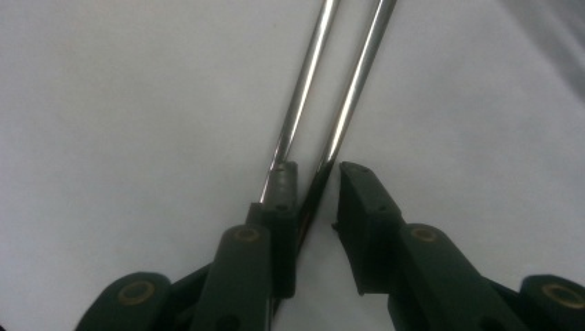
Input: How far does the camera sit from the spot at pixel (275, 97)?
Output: Around 109 mm.
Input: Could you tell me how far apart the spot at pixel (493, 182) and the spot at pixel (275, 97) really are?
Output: 88 mm or so.
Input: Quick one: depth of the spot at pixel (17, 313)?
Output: The spot at pixel (17, 313) sits about 117 mm away.
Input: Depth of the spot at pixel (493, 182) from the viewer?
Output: It's roughly 113 mm from the lens.
